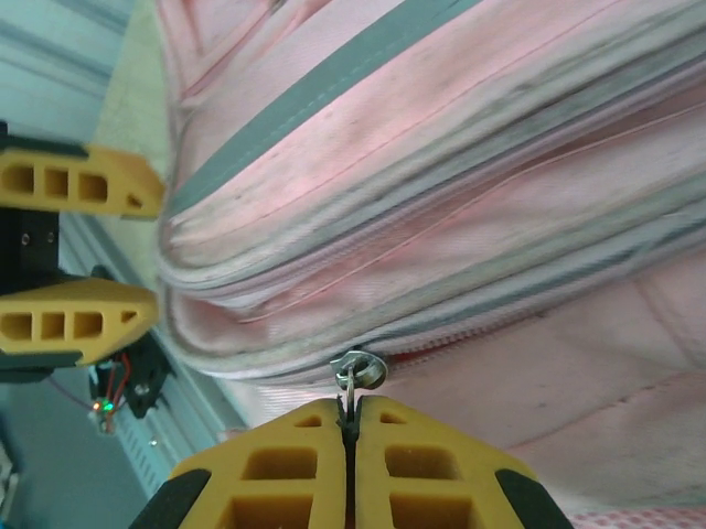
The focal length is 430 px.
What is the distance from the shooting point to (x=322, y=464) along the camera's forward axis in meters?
0.07

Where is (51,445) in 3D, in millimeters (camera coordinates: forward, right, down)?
(570, -406, 244)

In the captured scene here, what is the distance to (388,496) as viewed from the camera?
0.188ft

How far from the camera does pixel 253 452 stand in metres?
0.07

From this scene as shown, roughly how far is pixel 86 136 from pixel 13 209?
0.59m

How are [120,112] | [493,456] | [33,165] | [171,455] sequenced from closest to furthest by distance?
[493,456]
[33,165]
[171,455]
[120,112]

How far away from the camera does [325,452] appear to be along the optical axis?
6.9 centimetres

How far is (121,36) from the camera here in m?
0.60

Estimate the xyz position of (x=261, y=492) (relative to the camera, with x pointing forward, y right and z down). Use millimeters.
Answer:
(59, -13, 31)

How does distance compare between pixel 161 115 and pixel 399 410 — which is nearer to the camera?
pixel 399 410

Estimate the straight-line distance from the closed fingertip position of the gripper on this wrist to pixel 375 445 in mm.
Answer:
24

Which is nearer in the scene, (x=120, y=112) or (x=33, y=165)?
(x=33, y=165)

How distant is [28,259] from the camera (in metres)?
0.15

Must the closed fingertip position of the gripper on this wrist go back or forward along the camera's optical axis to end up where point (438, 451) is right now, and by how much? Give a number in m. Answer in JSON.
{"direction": "back", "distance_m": 0.023}

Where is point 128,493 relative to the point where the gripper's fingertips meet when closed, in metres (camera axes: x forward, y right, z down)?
(0.350, -0.237, 0.204)

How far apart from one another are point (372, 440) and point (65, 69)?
0.70 metres

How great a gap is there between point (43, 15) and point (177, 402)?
513 mm

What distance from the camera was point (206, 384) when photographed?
0.38m

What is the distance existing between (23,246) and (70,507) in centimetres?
52.9

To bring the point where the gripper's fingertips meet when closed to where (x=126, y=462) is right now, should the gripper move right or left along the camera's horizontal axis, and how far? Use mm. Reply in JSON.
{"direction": "left", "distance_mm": 243}

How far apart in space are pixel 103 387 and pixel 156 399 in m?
0.09

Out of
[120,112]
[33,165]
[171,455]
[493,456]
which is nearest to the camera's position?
[493,456]

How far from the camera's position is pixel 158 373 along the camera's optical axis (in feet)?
1.35

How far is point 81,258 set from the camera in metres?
0.58

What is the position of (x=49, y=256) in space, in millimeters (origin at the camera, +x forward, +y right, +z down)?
(152, -109, -3)

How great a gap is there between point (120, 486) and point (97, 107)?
51.1cm

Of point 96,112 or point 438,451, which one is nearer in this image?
point 438,451
